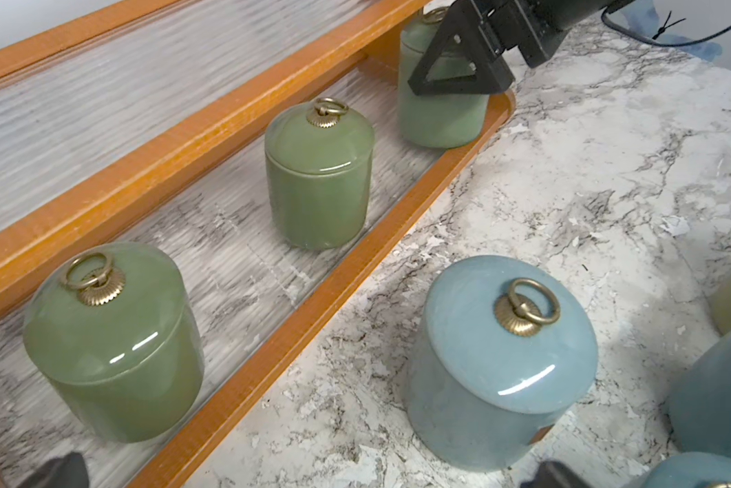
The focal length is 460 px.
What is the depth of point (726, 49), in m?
0.594
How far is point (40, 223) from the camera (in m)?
0.167
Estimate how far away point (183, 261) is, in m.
0.354
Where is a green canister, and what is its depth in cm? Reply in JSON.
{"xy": [114, 349], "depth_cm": 20.3}
